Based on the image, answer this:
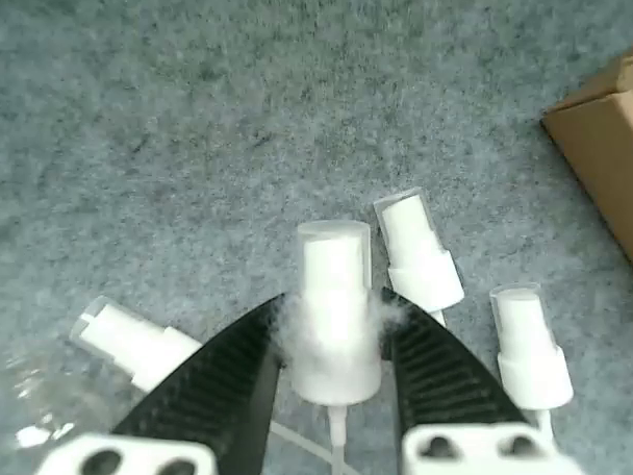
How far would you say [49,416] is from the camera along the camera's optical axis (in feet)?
0.54

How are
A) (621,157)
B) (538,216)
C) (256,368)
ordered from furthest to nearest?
(538,216) > (621,157) > (256,368)

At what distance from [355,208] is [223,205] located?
4.6 centimetres

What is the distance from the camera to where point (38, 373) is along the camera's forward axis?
0.530 feet

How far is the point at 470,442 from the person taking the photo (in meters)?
0.08

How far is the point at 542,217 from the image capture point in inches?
6.87

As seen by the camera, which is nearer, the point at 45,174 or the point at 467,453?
the point at 467,453

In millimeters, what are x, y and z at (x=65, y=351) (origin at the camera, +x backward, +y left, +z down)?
(-162, 86, 39)

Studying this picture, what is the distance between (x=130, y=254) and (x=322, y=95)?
0.09 meters

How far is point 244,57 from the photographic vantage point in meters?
0.16

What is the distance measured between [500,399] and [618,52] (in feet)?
0.49

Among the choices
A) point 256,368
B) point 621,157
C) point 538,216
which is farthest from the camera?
point 538,216

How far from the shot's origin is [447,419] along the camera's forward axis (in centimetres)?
8.5

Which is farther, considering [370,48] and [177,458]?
[370,48]

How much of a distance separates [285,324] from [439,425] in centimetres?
4.7

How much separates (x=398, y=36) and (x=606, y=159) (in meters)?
0.08

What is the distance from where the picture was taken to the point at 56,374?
16.2cm

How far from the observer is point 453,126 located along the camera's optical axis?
6.60 inches

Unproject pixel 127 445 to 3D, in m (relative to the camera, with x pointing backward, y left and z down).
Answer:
(-0.079, 0.032, 0.035)

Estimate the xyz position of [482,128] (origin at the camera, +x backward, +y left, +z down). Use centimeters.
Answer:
(-16.9, -5.9, -3.9)

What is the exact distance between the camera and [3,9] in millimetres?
149

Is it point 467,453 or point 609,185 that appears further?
point 609,185

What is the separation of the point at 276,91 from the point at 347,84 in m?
0.02
